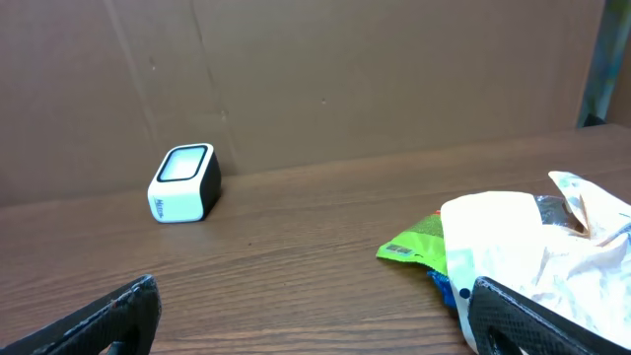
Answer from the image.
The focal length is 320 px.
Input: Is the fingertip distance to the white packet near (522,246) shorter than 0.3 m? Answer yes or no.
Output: Yes
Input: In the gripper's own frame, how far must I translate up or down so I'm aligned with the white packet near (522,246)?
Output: 0.072 m down
